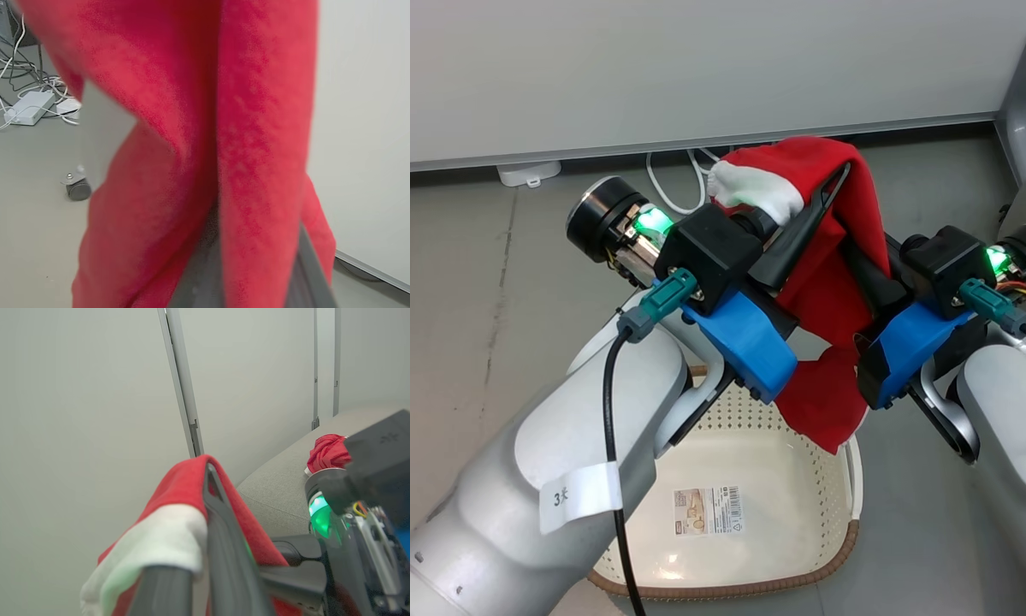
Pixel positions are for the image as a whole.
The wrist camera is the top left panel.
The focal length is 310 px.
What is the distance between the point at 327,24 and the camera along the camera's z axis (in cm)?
49.3

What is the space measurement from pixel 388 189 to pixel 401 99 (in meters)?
0.174

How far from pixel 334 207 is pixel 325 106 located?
21.8cm

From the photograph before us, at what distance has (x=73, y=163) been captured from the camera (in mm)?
985

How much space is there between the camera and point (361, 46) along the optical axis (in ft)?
1.552

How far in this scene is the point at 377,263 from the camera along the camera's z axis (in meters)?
0.615

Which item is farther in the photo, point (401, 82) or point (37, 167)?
point (37, 167)

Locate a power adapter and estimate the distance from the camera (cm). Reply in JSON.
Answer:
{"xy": [26, 111], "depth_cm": 116.7}

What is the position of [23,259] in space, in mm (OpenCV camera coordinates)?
(-371, 219, 703)

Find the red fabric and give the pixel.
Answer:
[233,112]

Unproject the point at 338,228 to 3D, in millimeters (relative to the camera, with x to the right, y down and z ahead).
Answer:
(287, 161, 640)

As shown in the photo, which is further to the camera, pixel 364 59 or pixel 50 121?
pixel 50 121

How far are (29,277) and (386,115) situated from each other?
2.439 feet

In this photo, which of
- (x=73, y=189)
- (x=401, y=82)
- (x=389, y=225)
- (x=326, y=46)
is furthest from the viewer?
(x=73, y=189)

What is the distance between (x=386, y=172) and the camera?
20.80 inches

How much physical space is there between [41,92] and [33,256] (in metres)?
0.798

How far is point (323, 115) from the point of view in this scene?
55.9 centimetres

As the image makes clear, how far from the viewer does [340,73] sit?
1.676 ft

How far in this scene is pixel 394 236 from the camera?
1.868 ft
